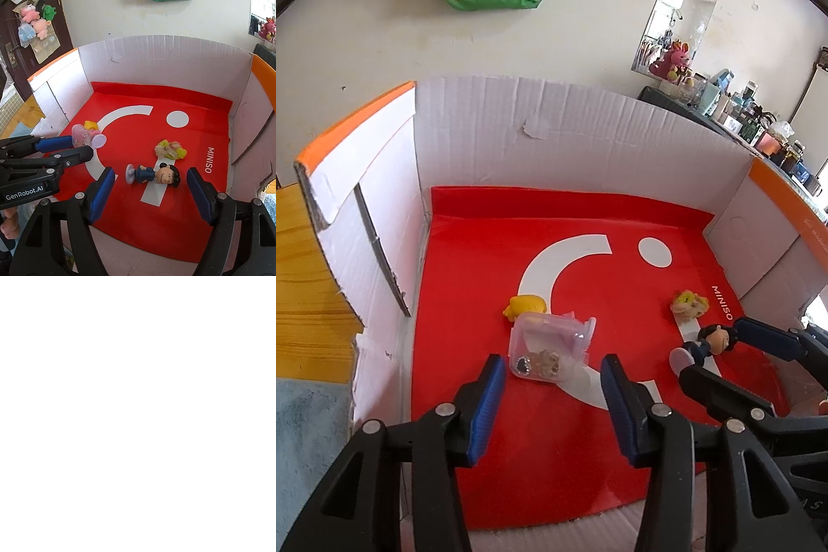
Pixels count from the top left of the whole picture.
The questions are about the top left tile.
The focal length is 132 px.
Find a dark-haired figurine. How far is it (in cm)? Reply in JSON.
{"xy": [153, 175], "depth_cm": 12.5}
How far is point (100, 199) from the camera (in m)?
0.077
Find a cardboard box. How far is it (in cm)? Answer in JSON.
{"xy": [161, 64], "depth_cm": 16.6}
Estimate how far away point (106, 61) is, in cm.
18.7
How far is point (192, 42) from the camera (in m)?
0.126
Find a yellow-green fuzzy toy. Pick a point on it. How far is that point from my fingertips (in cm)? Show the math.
Where the fingertips would meet: pixel (151, 172), depth ≈ 12.9 cm
Yellow-green fuzzy toy: pixel (169, 149), depth ≈ 14.1 cm
Ahead = object depth - fingertip depth = 14.1 - 12.9 = 1.2 cm
Right of the fingertips ≈ 2.1 cm
Down from the fingertips ≈ -2.2 cm
Distance = √(ahead² + right² + down²) = √(1.2² + 2.1² + (-2.2)²) = 3.3 cm
